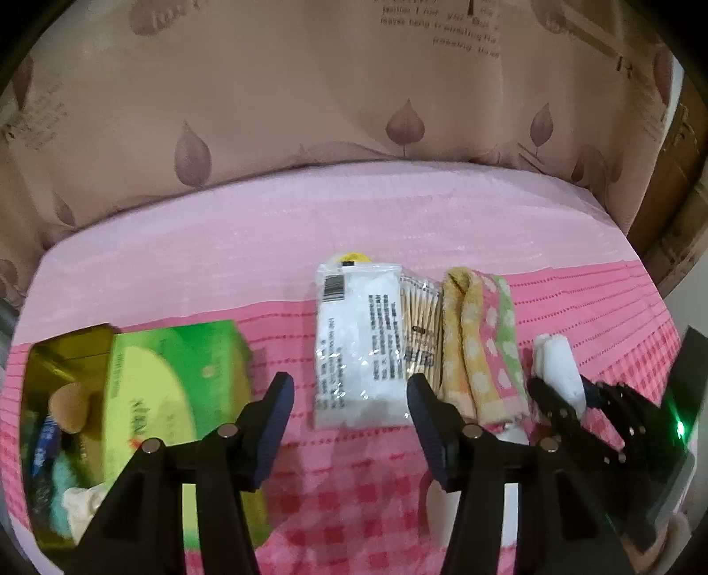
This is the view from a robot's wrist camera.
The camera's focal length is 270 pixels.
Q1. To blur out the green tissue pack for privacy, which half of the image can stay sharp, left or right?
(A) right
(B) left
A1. (A)

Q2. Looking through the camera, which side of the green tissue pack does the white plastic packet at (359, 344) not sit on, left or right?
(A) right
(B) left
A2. (B)

